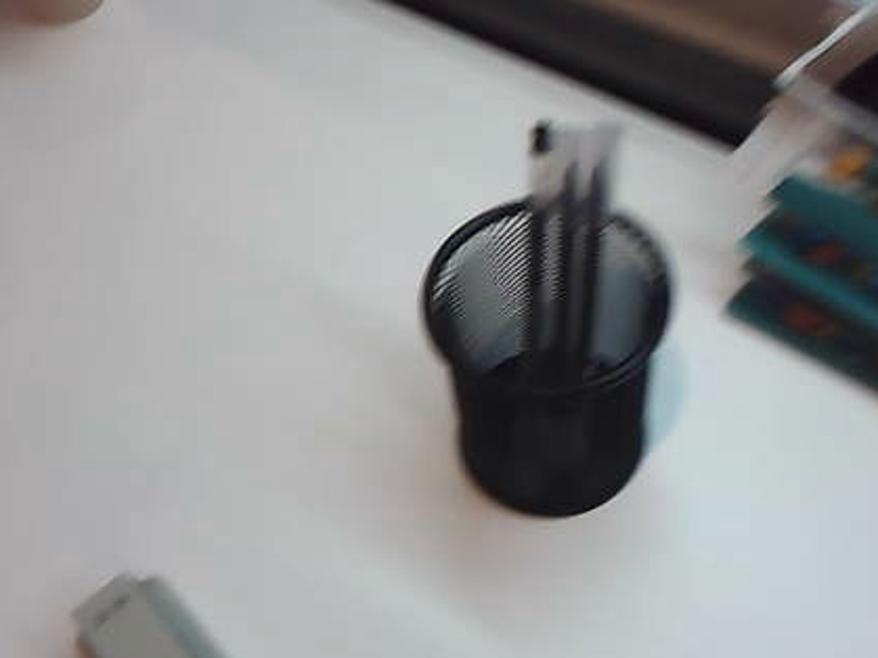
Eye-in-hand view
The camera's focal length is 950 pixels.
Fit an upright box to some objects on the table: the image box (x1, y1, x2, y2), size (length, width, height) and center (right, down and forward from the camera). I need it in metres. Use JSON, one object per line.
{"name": "black mesh pen holder", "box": [421, 201, 671, 516], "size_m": [0.085, 0.081, 0.098], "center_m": [0.044, 0.016, 0.377]}

